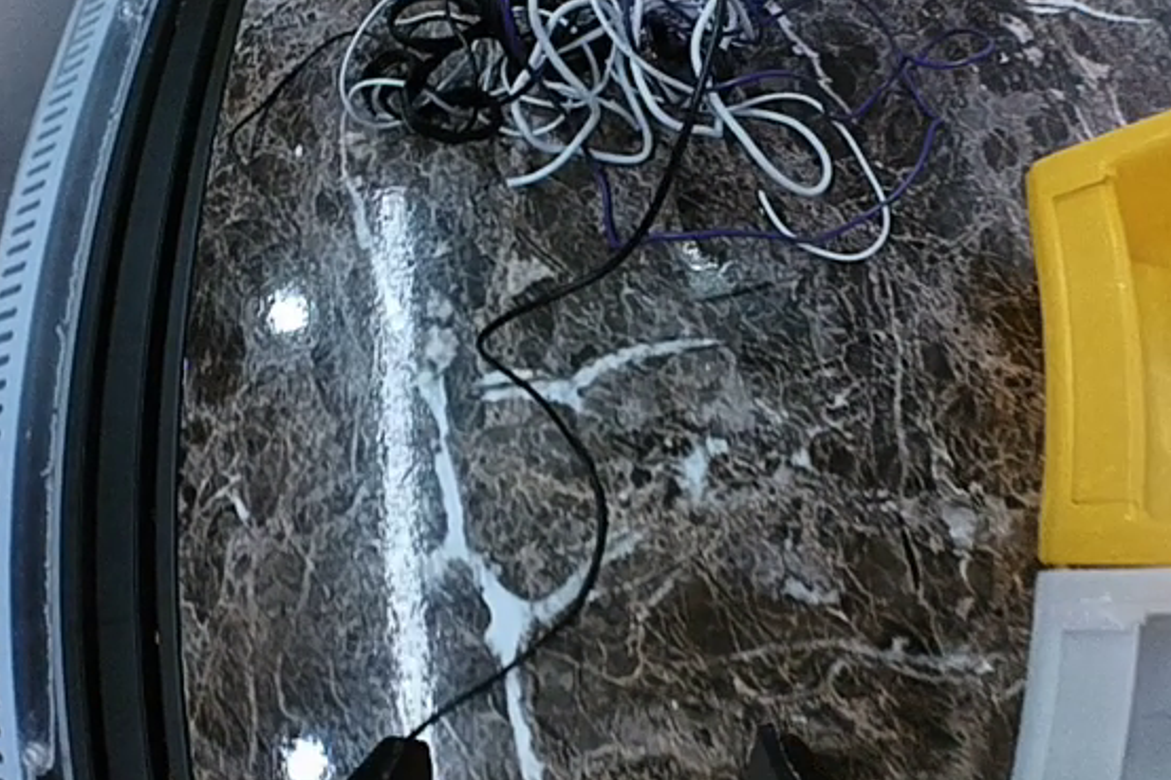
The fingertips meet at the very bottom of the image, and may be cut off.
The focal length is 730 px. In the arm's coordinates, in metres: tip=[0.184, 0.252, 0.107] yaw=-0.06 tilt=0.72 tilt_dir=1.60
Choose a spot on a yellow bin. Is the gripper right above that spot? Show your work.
Yellow bin: at (1159, 214)
Spot straight below the gripper: (619, 692)
Gap right in the picture ≈ 0.173 m
Gap up in the picture ≈ 0.127 m
Picture right, in the arm's axes = (cos(yaw), sin(yaw)) = (cos(-0.06), sin(-0.06)) = (0.998, -0.060)
Picture up, in the arm's axes = (-sin(yaw), cos(yaw)) = (0.060, 0.998)
Move = gap right * picture right + gap up * picture up = 0.173 * (0.998, -0.060) + 0.127 * (0.060, 0.998) = (0.180, 0.116) m
Goal = tip + move = (0.184, 0.252) + (0.180, 0.116) = (0.364, 0.368) m
Distance to move = sqrt(0.180^2 + 0.116^2) = 0.214 m
Lined up (within 0.02 m)? 0.214 >= 0.02, so no
